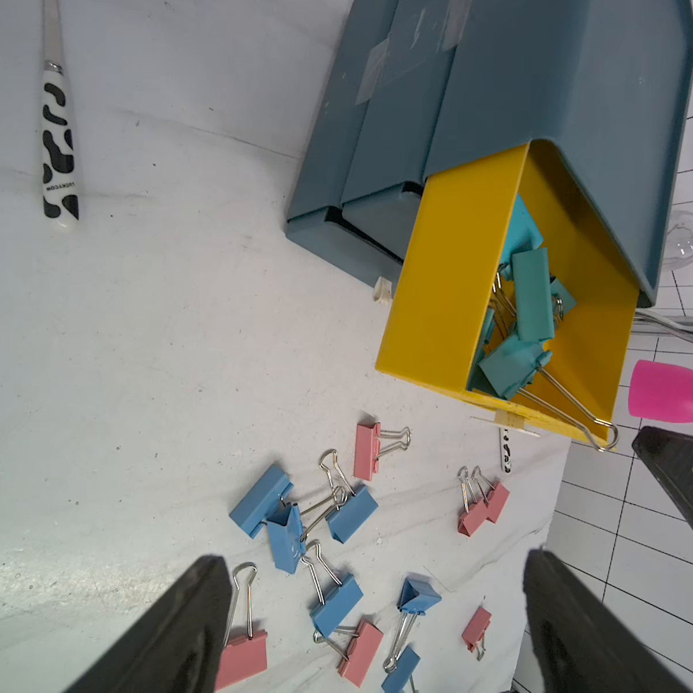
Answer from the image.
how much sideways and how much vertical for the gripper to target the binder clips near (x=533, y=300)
right 9.1 cm, then up 1.4 cm
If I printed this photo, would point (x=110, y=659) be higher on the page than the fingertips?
no
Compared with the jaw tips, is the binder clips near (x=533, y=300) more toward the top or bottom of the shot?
top
